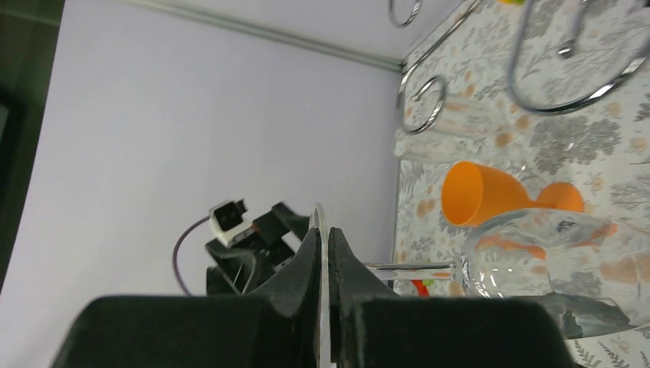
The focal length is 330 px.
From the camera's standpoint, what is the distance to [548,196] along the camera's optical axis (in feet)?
1.585

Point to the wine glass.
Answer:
(552, 264)

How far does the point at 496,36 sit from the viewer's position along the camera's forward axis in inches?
25.21

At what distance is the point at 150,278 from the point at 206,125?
42.3 cm

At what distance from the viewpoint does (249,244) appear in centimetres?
51.1

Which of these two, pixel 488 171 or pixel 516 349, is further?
pixel 488 171

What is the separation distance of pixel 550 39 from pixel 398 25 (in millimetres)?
457

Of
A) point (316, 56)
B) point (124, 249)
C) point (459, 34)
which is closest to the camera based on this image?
point (459, 34)

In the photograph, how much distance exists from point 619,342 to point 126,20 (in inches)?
46.72

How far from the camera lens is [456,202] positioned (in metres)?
0.455

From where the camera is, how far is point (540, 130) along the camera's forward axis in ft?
1.685

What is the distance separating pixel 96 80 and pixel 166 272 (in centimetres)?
52.7

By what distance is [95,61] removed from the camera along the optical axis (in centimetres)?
84.6

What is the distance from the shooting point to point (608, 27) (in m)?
0.436

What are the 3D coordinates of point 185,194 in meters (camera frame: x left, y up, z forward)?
(0.376, -0.017, 0.874)

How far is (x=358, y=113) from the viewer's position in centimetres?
104.1

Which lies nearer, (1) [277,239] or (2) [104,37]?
(1) [277,239]

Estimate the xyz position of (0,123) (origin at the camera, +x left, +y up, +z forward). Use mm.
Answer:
(1872, 366, 1876)
